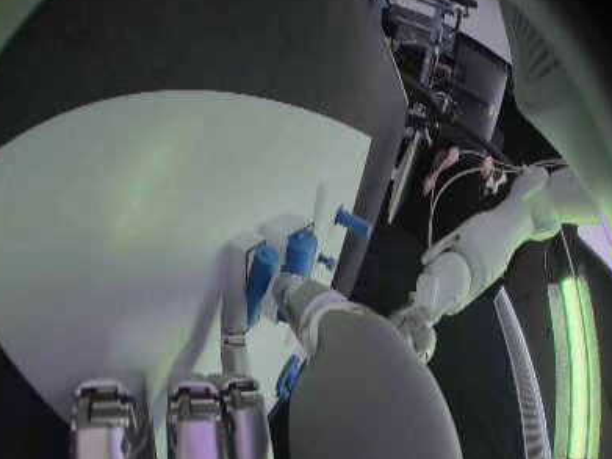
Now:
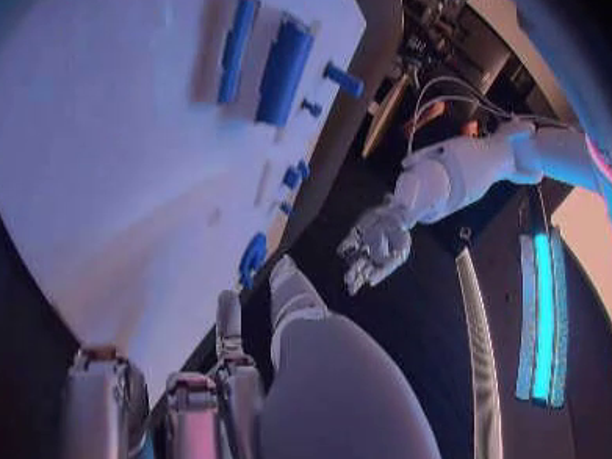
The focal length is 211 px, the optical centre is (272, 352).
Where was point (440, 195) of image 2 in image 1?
[461, 285]
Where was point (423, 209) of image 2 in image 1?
[445, 305]
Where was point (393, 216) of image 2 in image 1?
[417, 316]
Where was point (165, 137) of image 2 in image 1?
[208, 364]
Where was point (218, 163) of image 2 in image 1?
[251, 348]
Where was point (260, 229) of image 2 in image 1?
[293, 353]
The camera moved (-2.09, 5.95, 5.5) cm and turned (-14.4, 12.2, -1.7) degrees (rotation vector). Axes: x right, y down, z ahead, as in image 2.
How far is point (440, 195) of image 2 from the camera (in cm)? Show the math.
Same point in image 1: (461, 285)
Lens distortion: too large to triangulate
Depth by eye ~ 25.1 cm
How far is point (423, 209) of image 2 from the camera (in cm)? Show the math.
Same point in image 1: (445, 305)
Lens distortion: too large to triangulate
Depth by eye ~ 27.1 cm
